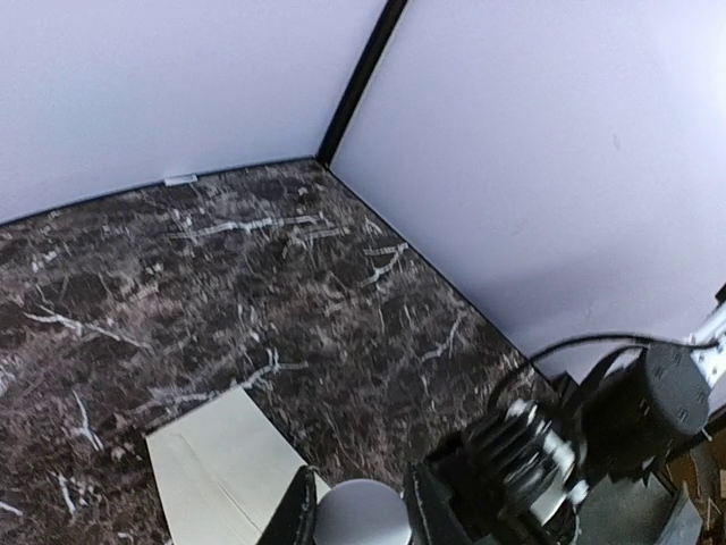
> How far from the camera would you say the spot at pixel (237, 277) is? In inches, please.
Approximately 20.8 inches.
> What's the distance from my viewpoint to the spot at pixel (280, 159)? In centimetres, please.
Approximately 83.2 centimetres.
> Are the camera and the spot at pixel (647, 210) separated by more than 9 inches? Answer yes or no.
Yes.
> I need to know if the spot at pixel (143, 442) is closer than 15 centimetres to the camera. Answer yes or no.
No.
